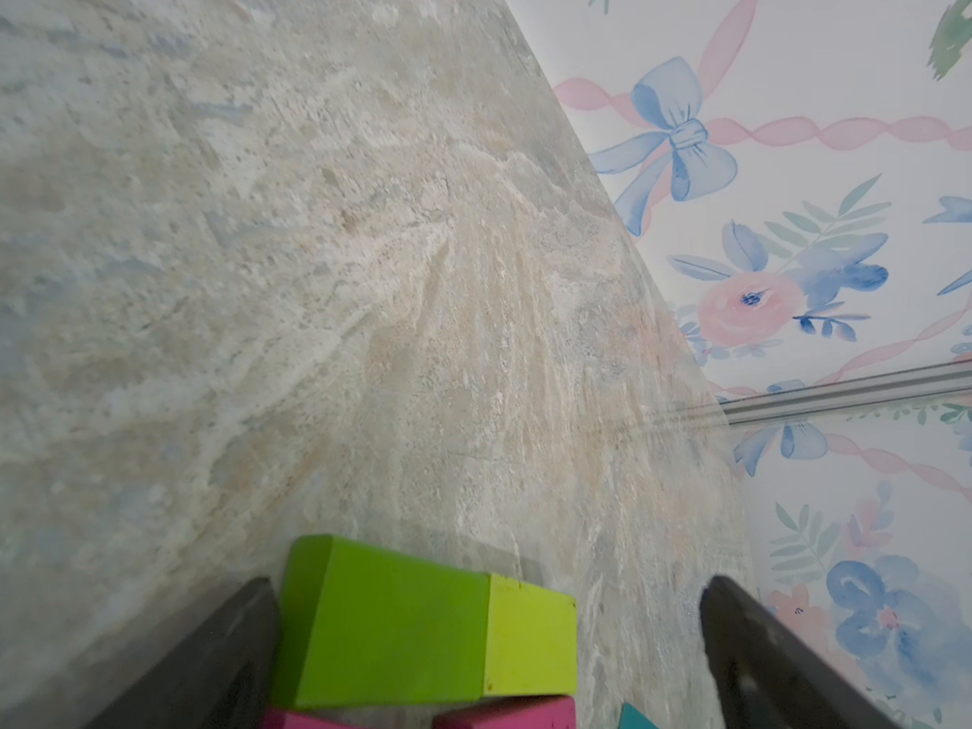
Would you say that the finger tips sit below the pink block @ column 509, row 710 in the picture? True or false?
false
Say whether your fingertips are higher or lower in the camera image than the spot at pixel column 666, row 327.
lower
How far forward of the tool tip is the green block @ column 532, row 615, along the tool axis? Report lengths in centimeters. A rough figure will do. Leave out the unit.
4
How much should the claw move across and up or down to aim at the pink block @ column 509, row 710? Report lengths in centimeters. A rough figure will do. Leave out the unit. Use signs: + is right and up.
[1, -7]
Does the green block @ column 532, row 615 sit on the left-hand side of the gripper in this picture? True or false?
false
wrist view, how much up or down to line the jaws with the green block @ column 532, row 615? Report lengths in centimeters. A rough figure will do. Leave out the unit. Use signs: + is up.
-6
